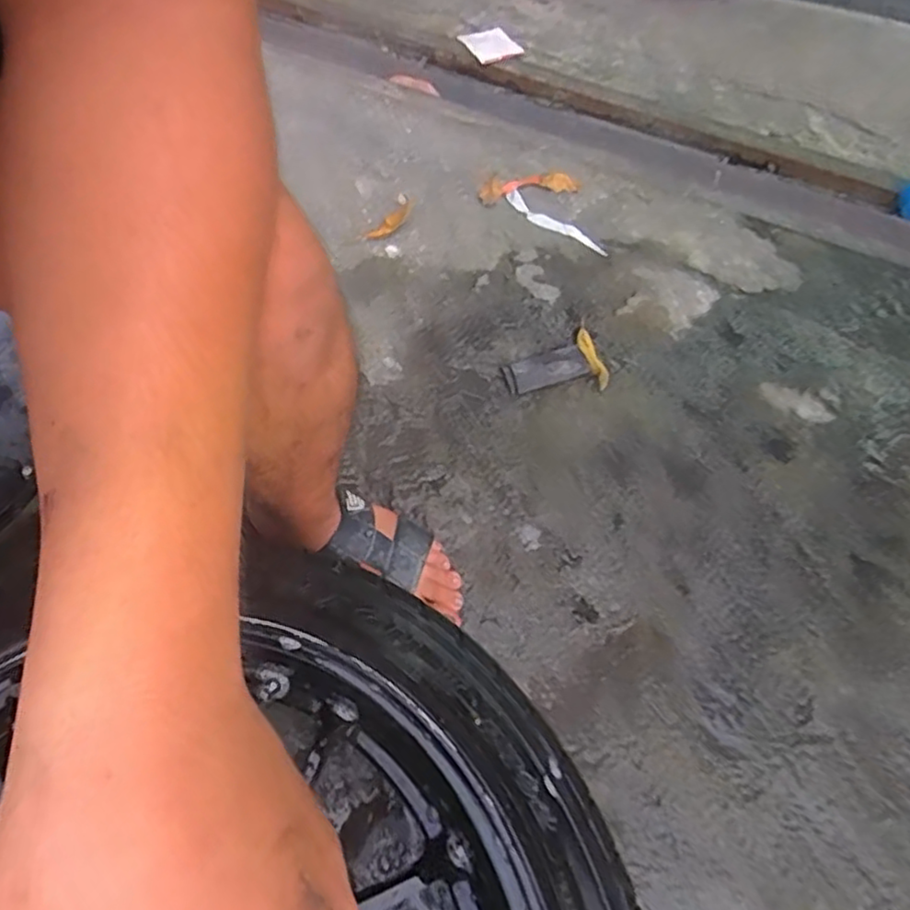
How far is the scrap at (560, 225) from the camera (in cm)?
100.9
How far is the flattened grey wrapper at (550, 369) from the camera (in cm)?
84.9
